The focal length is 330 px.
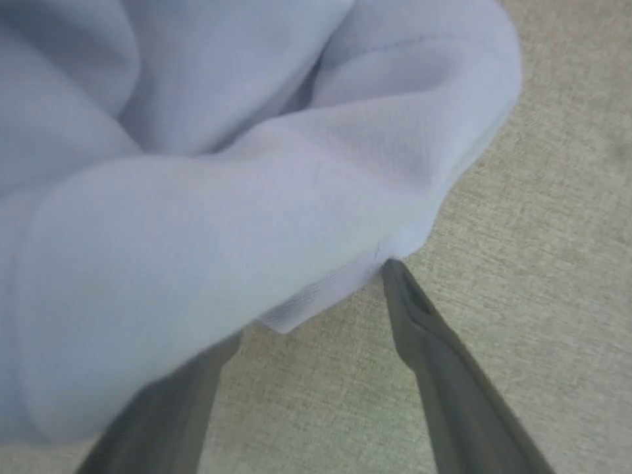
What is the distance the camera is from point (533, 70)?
0.382 ft

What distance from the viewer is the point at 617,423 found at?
0.12m

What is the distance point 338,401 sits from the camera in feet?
0.39

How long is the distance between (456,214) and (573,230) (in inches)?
1.73

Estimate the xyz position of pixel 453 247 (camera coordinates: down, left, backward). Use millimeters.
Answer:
(4, -48, -115)

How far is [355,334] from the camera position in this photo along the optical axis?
0.382 ft

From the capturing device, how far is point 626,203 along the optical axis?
4.71 inches

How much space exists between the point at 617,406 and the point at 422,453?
7.8 cm

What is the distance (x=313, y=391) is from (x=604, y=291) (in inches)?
4.44

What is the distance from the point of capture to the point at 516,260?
11.7 cm

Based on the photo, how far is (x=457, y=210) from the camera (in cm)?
11.5

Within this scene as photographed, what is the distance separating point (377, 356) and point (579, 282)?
0.256ft

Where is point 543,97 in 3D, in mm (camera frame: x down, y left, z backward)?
(-50, -82, -117)

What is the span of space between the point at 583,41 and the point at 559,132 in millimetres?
36

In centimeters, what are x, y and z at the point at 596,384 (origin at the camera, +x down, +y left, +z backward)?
(5.5, -10.5, -12.1)

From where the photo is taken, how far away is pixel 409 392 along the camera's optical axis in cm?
11.8

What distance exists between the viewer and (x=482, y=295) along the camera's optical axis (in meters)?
0.12
